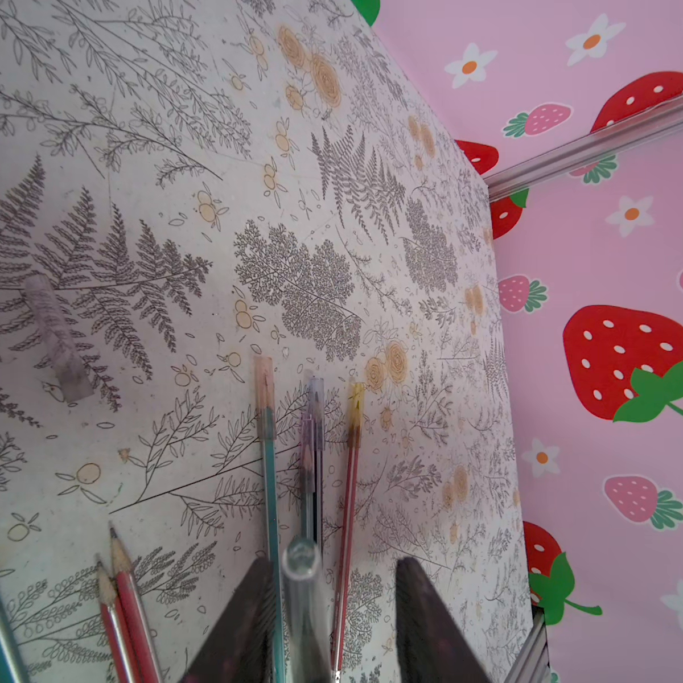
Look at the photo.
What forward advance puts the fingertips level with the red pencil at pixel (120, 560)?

About 4 cm.

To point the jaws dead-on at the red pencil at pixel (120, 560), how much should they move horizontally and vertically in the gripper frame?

It's 9 cm to the left and 5 cm down.

